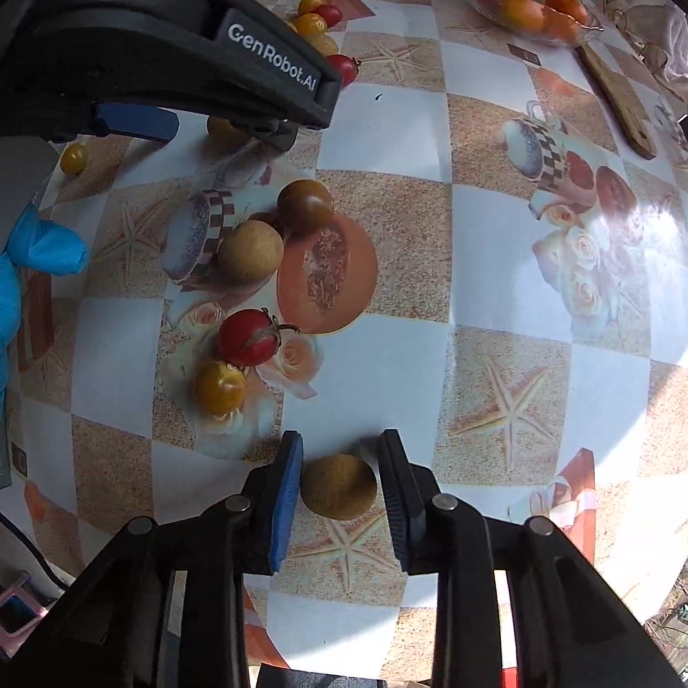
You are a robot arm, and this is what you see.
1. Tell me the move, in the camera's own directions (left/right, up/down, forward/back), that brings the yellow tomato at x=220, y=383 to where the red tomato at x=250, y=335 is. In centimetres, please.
right 1.2cm / up 1.7cm / back 0.1cm
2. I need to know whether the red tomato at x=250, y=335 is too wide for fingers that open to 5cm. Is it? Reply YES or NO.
NO
